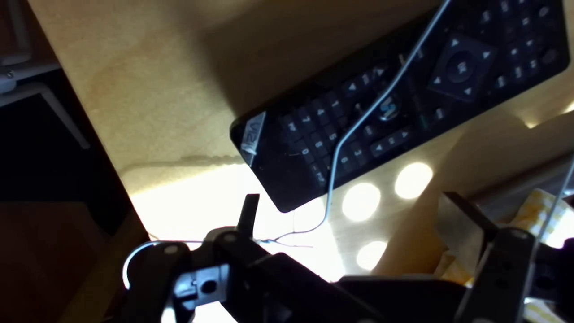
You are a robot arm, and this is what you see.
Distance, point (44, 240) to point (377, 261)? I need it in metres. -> Roughly 1.219 m
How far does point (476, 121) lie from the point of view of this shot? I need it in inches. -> Roughly 7.5 in
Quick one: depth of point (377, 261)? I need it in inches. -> Roughly 8.9 in
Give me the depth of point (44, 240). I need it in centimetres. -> Roughly 107.2 cm
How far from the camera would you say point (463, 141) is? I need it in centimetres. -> Roughly 19.4 cm
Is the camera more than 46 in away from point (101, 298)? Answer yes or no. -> No
